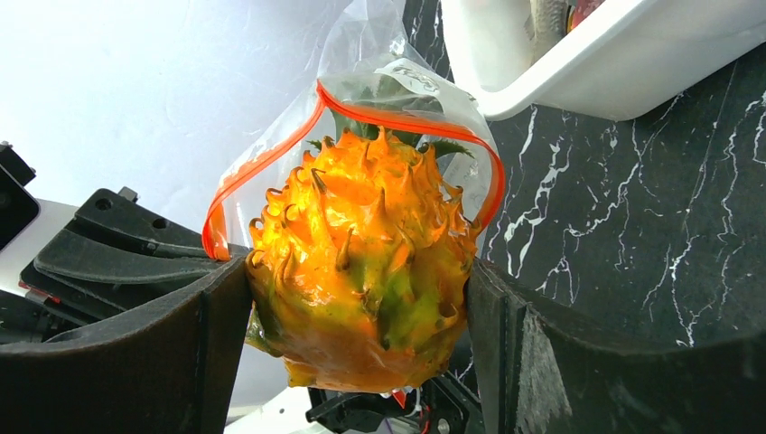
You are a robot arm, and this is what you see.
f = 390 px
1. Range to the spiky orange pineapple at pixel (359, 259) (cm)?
12.0cm.
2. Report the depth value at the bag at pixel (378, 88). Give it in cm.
17.0cm.
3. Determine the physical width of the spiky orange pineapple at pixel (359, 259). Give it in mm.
75mm.
